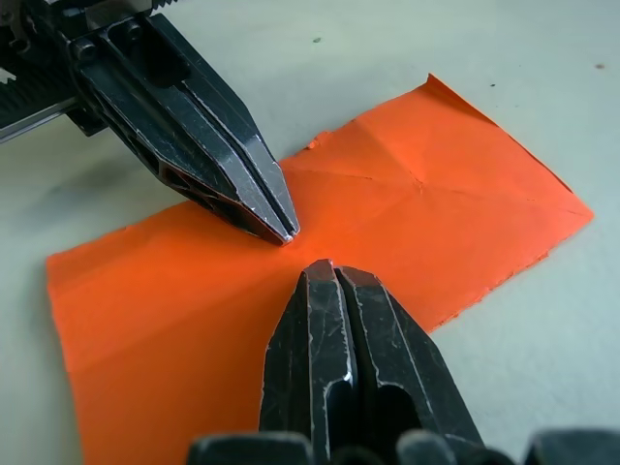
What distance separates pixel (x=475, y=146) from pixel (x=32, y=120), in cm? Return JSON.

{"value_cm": 14.3}

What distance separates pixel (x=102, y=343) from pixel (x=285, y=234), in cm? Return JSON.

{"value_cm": 5.6}

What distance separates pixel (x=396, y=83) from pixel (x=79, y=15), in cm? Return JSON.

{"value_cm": 11.3}

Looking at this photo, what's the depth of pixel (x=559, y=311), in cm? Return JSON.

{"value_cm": 10.4}

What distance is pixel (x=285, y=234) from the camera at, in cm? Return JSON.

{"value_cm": 11.3}

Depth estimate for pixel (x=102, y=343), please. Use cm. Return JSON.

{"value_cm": 9.7}

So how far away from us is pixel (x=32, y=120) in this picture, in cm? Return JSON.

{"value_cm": 11.5}

